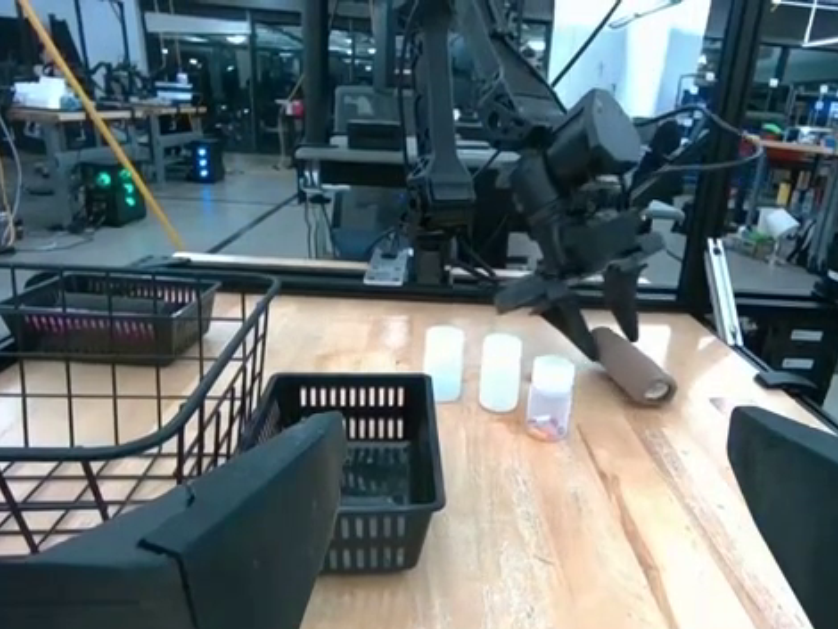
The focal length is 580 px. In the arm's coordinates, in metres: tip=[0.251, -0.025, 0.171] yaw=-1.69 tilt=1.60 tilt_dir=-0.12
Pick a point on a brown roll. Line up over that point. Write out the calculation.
Brown roll: pixel (628, 371)
Where the gripper would land: below the picture
Error right in the picture ≈ 0.132 m
Error up in the picture ≈ 0.397 m
Picture right, in the arm's axes = (cos(yaw), sin(yaw)) = (cos(-1.69), sin(-1.69)) = (-0.119, -0.993)
Picture up, in the arm's axes = (-sin(yaw), cos(yaw)) = (0.993, -0.119)
Move = error right · picture right + error up · picture up = 0.132 · (-0.119, -0.993) + 0.397 · (0.993, -0.119) = (0.379, -0.178) m
Goal = tip + move = (0.251, -0.025) + (0.379, -0.178) = (0.630, -0.203) m
Distance to move = √(0.379² + (-0.178)²) = 0.419 m
Lined up before moving (within 0.02 m)? 0.419 ≥ 0.02, so no
